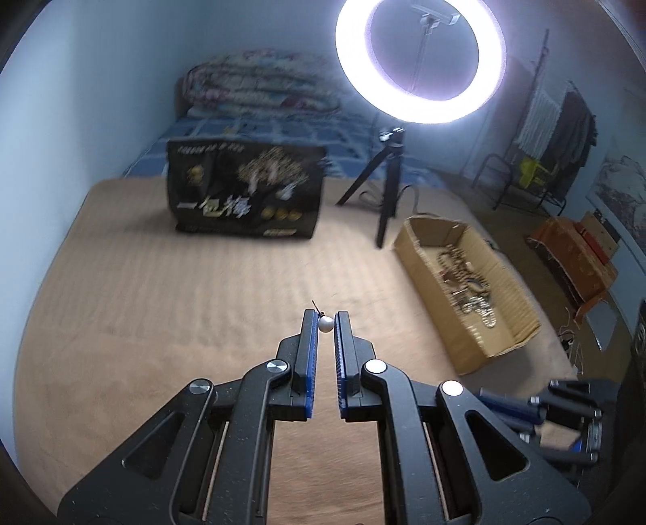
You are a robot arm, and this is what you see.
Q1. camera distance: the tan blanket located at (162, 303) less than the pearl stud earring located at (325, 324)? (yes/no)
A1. No

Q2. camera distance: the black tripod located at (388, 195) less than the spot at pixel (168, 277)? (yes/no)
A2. No

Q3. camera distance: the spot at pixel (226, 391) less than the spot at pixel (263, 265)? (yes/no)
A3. Yes

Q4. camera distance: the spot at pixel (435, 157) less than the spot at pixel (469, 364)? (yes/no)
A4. No

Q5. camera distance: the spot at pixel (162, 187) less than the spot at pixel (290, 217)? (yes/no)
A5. No

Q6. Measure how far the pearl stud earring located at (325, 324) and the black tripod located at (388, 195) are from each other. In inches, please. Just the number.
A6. 12.9

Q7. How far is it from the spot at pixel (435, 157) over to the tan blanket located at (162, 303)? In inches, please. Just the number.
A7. 84.3

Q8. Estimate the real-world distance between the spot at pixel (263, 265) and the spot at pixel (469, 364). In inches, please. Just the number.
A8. 12.0

